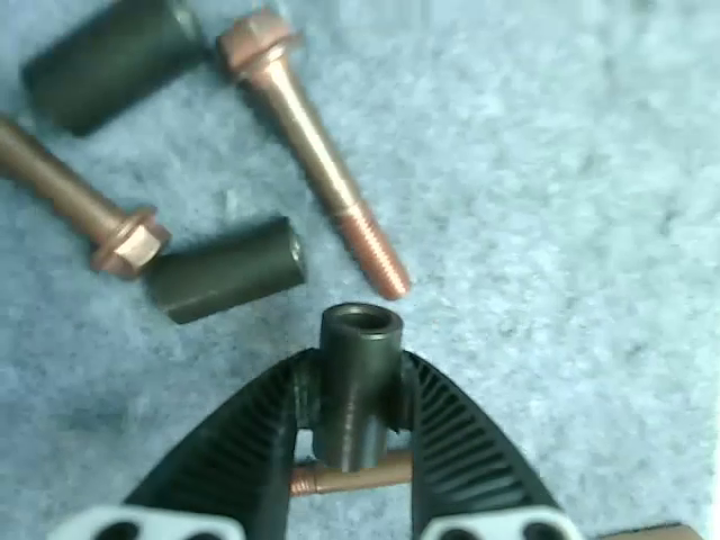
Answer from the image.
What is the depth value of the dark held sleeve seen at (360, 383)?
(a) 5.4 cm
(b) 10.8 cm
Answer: b
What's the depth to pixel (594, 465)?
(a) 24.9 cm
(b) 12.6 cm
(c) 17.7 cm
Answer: c
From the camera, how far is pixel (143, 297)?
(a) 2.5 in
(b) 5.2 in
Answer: b
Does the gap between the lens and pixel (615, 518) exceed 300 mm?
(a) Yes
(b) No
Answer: b
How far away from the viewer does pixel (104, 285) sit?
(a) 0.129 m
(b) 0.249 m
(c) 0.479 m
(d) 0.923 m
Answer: a
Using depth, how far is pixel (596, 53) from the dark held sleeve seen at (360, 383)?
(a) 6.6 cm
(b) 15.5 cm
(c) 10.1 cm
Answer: c
